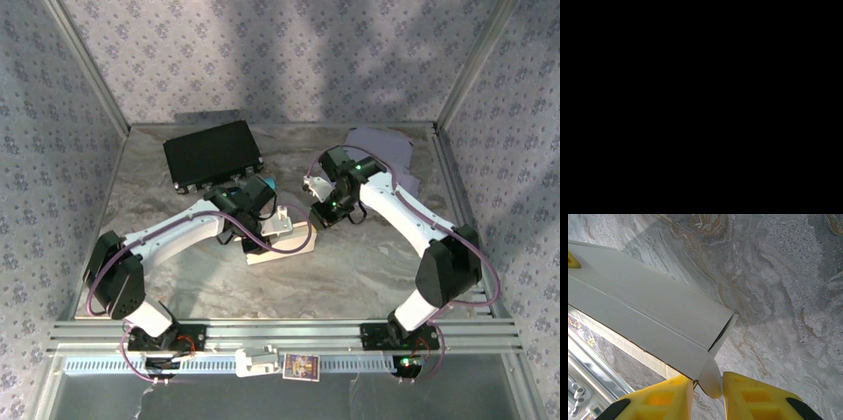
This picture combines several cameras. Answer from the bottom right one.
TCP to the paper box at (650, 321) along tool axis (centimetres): 2.8
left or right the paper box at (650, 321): left
